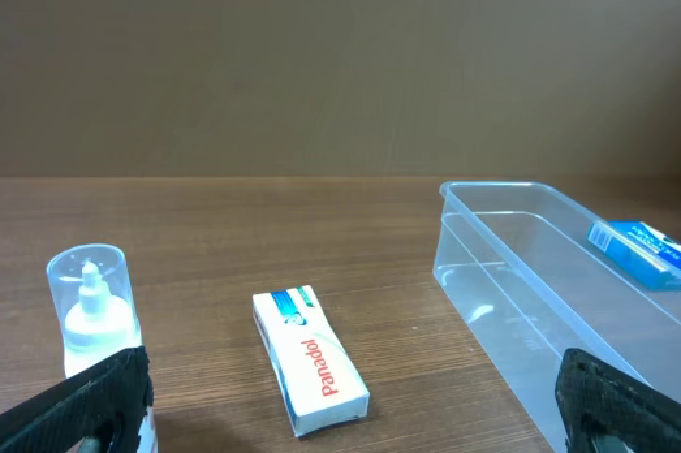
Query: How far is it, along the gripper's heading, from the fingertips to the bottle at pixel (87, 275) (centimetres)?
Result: 8.4 centimetres
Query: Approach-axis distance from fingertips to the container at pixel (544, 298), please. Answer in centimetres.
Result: 15.1 centimetres
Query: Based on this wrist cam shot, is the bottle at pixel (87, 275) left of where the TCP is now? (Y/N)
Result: Y
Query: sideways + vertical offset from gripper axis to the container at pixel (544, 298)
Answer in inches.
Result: right: 4.8 inches, down: 3.7 inches
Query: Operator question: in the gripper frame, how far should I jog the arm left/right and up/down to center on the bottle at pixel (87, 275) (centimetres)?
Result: left: 11.8 centimetres, down: 3.1 centimetres
